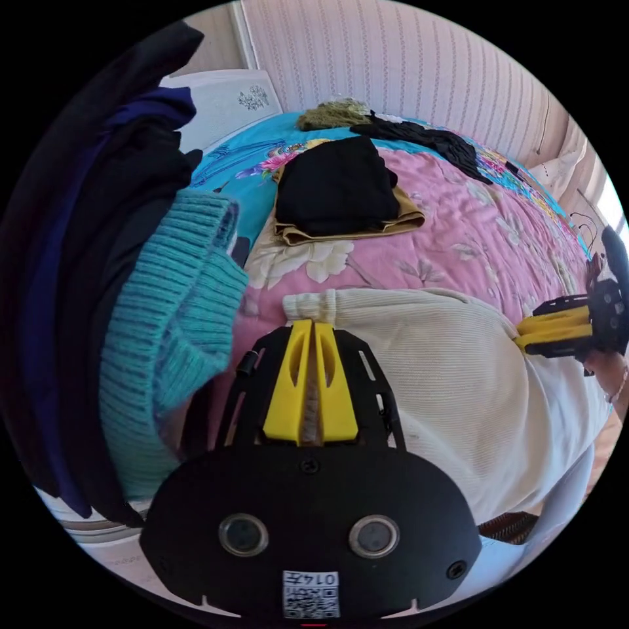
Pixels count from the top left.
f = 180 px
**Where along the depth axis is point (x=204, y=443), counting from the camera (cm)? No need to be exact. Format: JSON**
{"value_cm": 17}

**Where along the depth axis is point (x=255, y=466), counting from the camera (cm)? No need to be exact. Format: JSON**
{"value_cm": 4}

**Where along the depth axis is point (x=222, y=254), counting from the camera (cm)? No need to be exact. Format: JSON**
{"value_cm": 14}

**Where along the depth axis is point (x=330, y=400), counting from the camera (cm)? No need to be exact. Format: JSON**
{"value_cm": 7}

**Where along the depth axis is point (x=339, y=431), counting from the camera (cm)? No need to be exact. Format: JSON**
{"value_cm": 6}

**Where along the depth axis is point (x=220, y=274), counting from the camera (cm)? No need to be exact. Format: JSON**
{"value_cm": 14}

